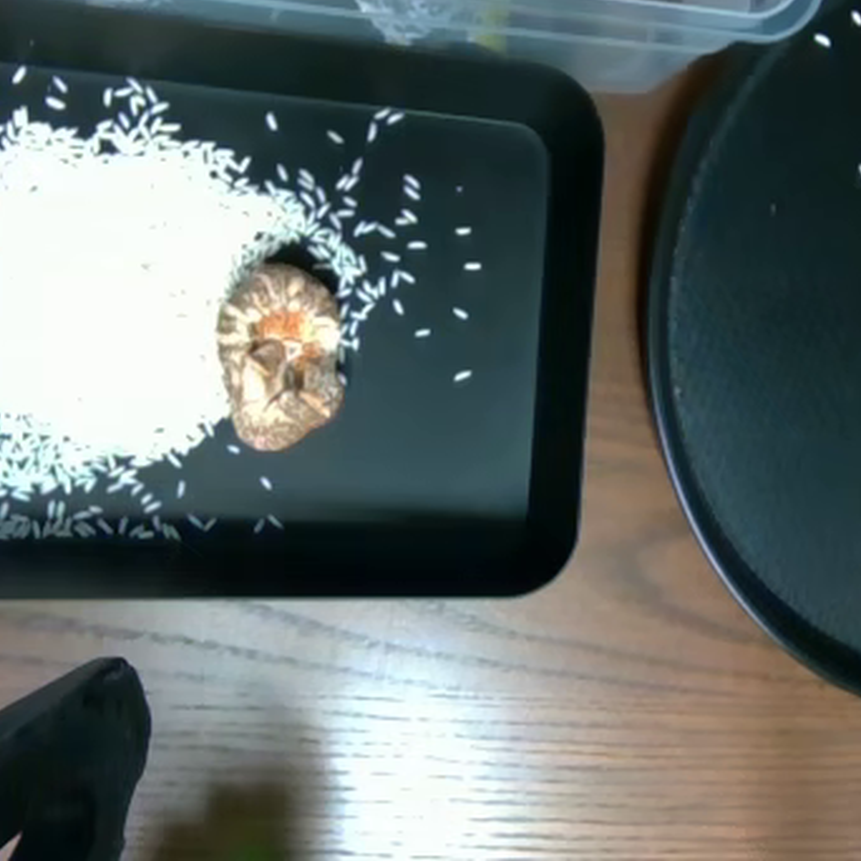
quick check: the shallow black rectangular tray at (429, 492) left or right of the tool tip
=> left
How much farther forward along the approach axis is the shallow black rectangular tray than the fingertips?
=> 205 mm
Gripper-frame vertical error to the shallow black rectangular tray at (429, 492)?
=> 100 mm down
